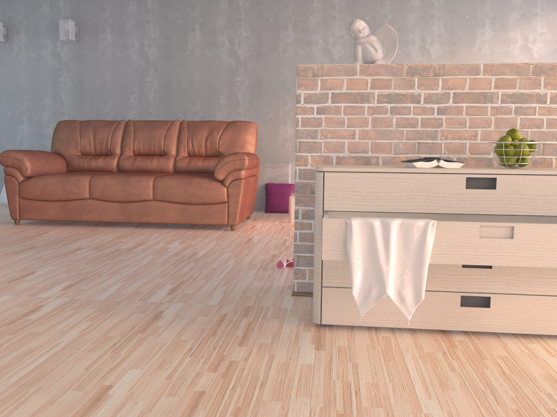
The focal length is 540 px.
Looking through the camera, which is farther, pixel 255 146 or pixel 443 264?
pixel 255 146

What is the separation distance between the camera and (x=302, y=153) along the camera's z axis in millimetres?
2440

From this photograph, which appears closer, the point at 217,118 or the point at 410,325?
the point at 410,325

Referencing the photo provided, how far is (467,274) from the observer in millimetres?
1972

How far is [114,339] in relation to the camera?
74.9 inches

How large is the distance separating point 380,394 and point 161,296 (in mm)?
1271

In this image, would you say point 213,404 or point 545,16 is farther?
point 545,16

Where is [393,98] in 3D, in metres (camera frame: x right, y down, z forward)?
(0.51, -0.49, 2.38)

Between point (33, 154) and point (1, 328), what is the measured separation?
3.15 metres

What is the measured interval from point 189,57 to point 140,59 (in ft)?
1.88

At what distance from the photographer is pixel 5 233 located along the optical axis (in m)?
4.22

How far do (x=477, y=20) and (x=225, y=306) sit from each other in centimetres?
480

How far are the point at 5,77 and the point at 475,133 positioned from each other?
19.2ft

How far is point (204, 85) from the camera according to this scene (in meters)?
6.11

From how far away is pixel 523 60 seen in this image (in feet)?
18.8

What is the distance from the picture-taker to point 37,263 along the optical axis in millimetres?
3145

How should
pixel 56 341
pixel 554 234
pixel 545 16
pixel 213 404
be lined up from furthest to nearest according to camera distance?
pixel 545 16, pixel 56 341, pixel 554 234, pixel 213 404

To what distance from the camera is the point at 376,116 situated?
2391mm

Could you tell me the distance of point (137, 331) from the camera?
78.6 inches

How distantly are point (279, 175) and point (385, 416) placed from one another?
467cm

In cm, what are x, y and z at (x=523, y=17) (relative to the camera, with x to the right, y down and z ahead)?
(258, -201, 570)

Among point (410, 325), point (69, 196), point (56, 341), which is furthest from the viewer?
point (69, 196)

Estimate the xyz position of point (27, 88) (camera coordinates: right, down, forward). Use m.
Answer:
(-2.97, -1.42, 6.33)
